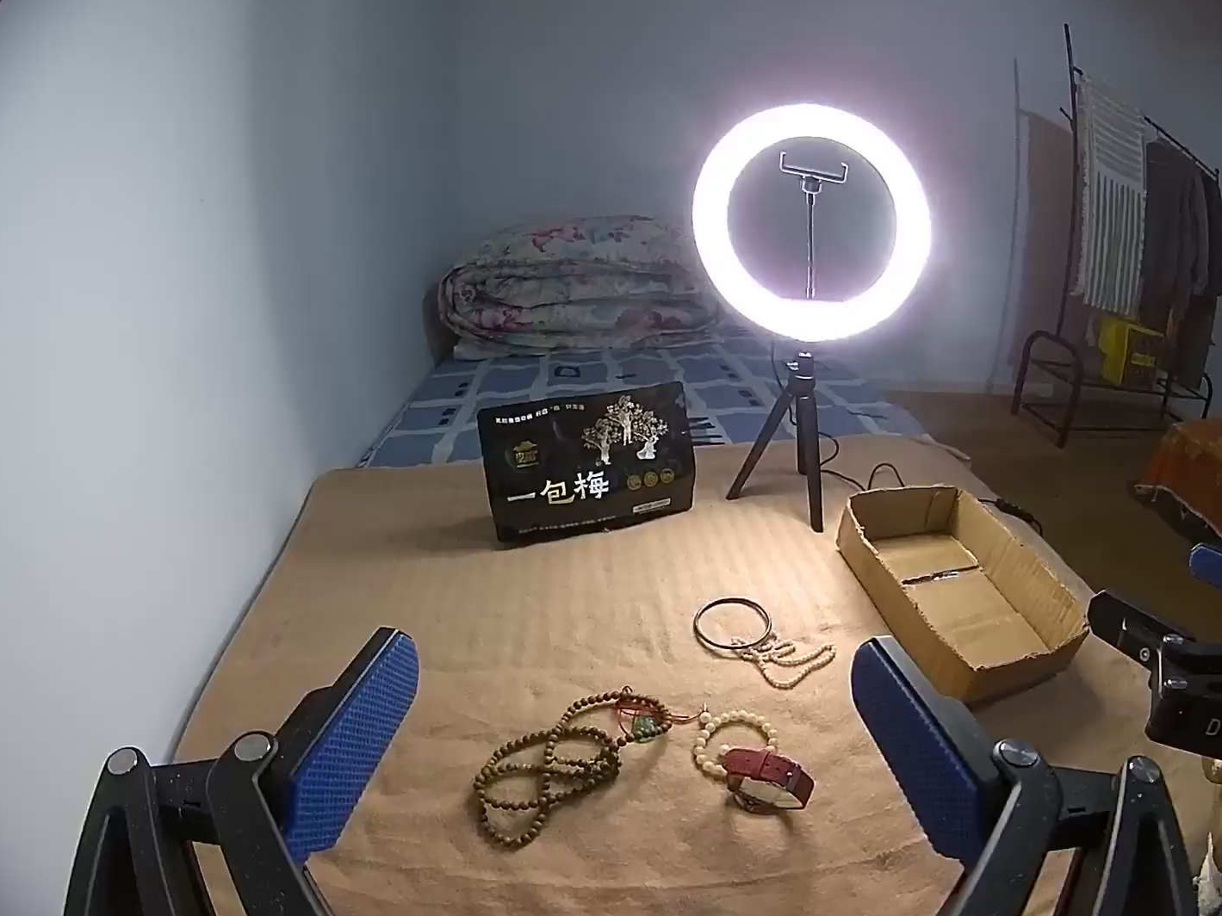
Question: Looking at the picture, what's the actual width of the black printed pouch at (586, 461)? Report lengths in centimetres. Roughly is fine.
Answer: 15 cm wide.

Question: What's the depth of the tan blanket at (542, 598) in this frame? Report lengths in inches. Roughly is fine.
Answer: About 20 in from the camera.

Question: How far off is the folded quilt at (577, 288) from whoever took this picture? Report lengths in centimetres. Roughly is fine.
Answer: 123 cm from the camera.

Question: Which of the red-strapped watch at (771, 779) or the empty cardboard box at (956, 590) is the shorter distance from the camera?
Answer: The closer one is the red-strapped watch.

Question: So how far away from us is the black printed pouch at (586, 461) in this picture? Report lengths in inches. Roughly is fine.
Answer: Close to 23 in.

